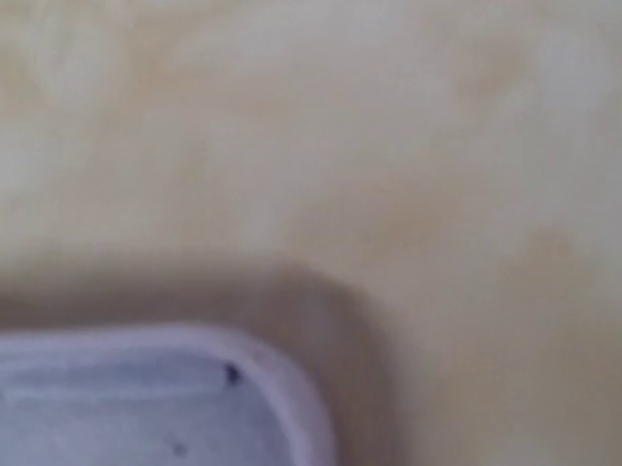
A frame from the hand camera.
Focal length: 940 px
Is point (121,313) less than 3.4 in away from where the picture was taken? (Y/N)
N.
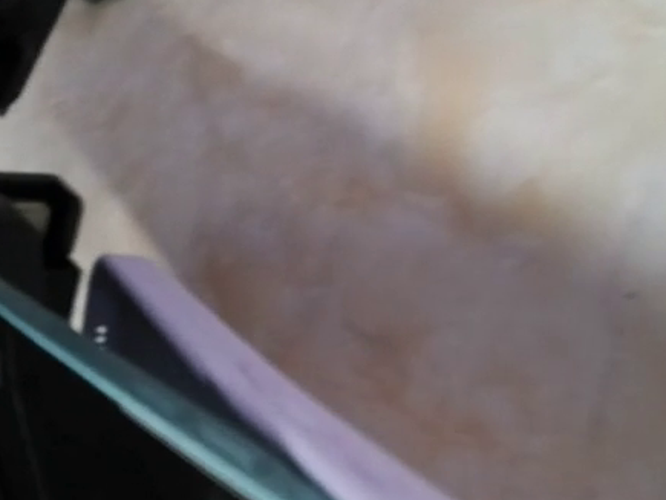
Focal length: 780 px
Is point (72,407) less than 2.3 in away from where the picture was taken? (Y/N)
N.
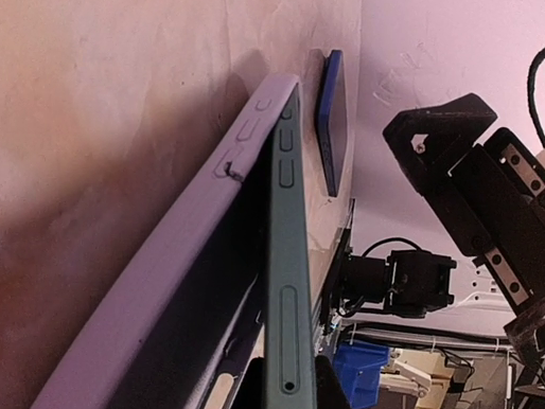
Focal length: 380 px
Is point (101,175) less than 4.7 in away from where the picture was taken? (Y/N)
Y.
